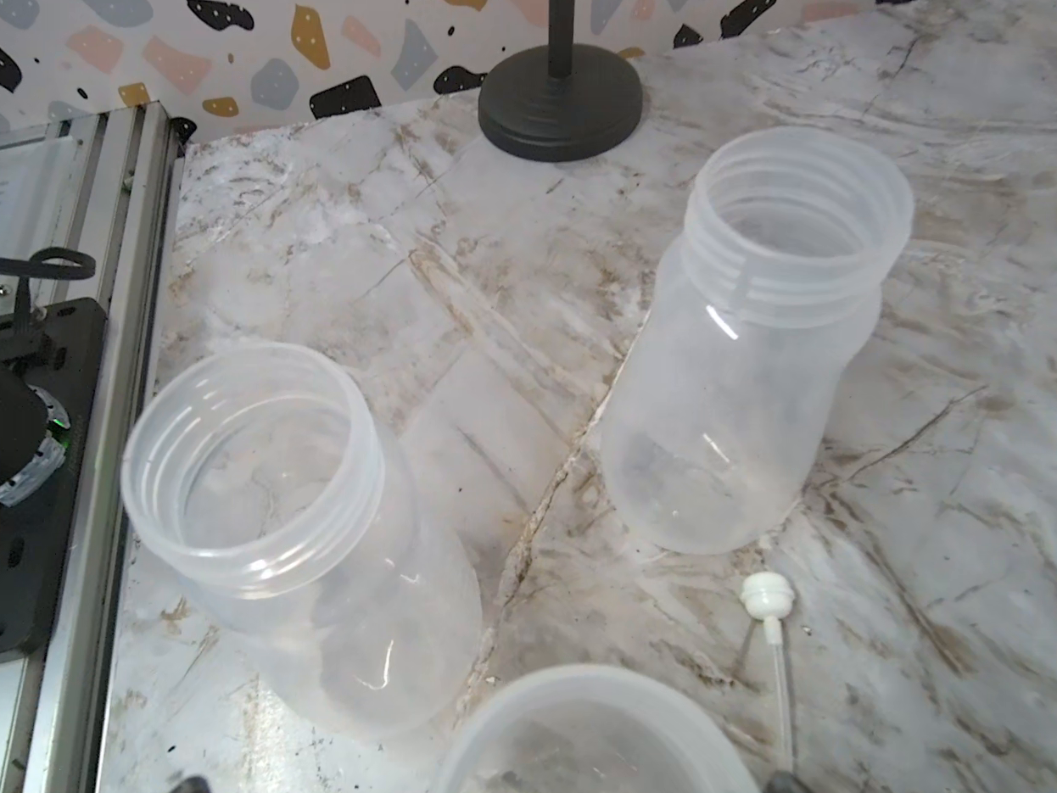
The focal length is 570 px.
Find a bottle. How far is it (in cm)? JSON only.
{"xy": [766, 309], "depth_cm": 13.9}
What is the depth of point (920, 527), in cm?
24.3
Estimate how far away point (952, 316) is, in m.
0.295
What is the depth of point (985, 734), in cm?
20.5
